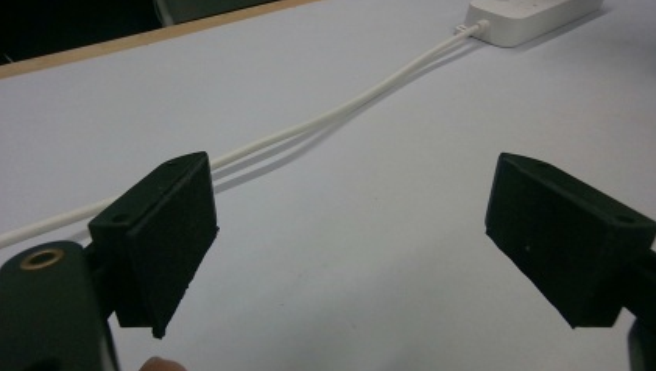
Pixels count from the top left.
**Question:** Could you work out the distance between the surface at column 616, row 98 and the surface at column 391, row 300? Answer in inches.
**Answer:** 11.2 inches

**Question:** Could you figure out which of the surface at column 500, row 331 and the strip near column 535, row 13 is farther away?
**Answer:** the strip near column 535, row 13

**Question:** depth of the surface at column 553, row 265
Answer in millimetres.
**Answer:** 80 millimetres

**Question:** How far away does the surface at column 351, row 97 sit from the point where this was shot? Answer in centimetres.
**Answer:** 30.7 centimetres

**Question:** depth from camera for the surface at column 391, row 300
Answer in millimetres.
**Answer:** 170 millimetres

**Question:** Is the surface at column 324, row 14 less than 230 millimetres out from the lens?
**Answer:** no

